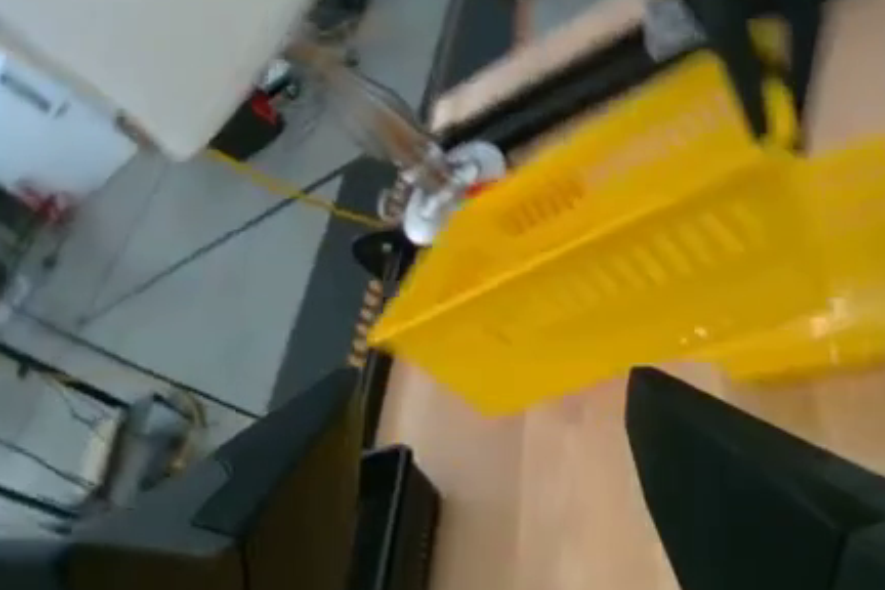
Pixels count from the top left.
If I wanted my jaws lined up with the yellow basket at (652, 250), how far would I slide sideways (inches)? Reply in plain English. In the left-right direction, the yellow basket at (652, 250) is displaced from the claw by 2.0 inches right.
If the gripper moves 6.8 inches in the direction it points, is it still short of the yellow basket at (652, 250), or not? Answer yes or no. No
